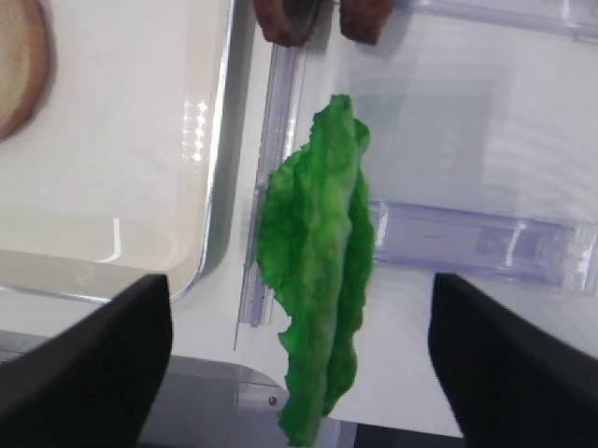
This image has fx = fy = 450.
d_depth(the surface at (242, 209), the surface at (17, 380)): 17.0 cm
the surface at (421, 405) distance from lens: 26.0 cm
distant one of the surface at (276, 326), the surface at (548, 339): the surface at (276, 326)
real distance the surface at (177, 224) to the surface at (276, 326): 7.8 cm
Distance (the surface at (548, 339), the surface at (242, 209)): 17.4 cm
